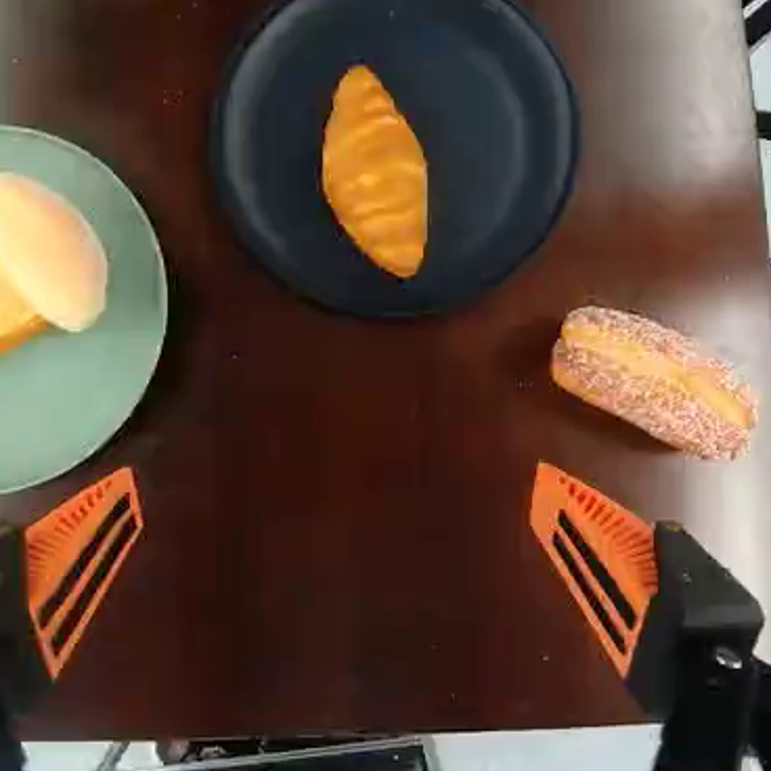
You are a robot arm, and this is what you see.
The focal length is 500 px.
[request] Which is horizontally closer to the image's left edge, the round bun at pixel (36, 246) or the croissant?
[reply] the round bun
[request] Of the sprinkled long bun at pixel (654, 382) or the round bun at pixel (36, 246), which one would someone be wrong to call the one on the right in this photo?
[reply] the round bun
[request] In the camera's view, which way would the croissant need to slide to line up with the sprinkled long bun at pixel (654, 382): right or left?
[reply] right
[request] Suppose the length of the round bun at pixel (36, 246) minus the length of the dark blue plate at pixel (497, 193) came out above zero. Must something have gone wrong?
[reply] yes
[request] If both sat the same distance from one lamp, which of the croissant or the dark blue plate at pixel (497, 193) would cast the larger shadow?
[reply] the dark blue plate
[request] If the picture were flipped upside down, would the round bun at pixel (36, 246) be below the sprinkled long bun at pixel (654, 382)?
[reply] yes
